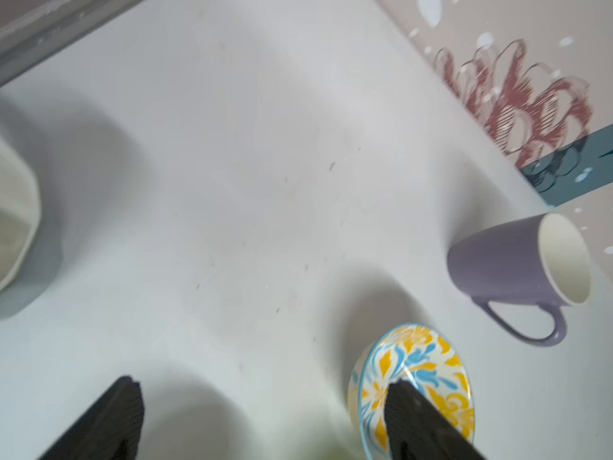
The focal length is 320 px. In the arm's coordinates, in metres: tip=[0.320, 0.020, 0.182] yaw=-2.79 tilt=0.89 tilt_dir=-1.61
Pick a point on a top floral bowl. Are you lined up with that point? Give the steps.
Top floral bowl: at (412, 355)
Spot straight below the gripper: (172, 354)
Error right in the picture ≈ 0.214 m
Error up in the picture ≈ -0.005 m
Picture right, in the arm's axes = (cos(yaw), sin(yaw)) = (cos(-2.79), sin(-2.79)) = (-0.939, -0.344)
Picture up, in the arm's axes = (-sin(yaw), cos(yaw)) = (0.344, -0.939)
Move = error right × picture right + error up × picture up = 0.214 × (-0.939, -0.344) + (-0.005) × (0.344, -0.939) = (-0.203, -0.069) m
Goal = tip + move = (0.320, 0.020) + (-0.203, -0.069) = (0.117, -0.049) m
Distance to move = √((-0.203)² + (-0.069)²) = 0.214 m
Lined up (within 0.02 m)? 0.214 ≥ 0.02, so no
